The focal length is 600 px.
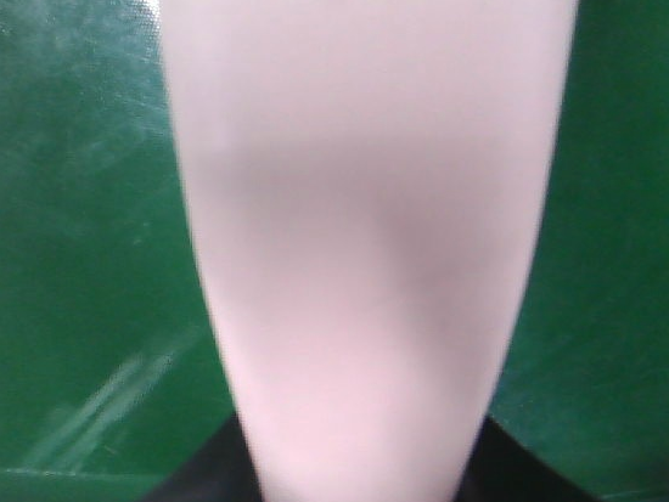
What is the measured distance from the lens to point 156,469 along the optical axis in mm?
242

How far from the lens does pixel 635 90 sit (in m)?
0.191

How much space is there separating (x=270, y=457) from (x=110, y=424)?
0.195m

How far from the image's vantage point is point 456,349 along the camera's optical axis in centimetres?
7.5

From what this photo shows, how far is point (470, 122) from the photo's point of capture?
0.070 m

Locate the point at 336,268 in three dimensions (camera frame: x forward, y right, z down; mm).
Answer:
(70, 0, 2)

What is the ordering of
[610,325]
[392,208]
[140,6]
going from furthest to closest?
[610,325], [140,6], [392,208]

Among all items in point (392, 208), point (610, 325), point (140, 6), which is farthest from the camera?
point (610, 325)

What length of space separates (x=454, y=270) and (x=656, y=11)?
6.29 inches

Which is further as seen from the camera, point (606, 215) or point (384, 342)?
point (606, 215)

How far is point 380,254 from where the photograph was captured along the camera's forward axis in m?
0.069

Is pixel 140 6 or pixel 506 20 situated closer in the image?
pixel 506 20

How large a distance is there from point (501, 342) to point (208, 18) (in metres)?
0.056

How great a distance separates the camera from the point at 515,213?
0.272 ft

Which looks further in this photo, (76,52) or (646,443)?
(646,443)

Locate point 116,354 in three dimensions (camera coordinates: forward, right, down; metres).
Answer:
(0.234, -0.084, 0.040)

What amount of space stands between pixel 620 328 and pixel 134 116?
185 mm

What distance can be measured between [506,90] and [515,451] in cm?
4.9

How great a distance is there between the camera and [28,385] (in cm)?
24.2

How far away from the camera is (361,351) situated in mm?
72

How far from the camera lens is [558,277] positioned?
0.688 feet

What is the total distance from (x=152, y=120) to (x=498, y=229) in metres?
0.154

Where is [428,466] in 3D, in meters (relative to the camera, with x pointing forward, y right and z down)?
(0.076, 0.012, 0.027)
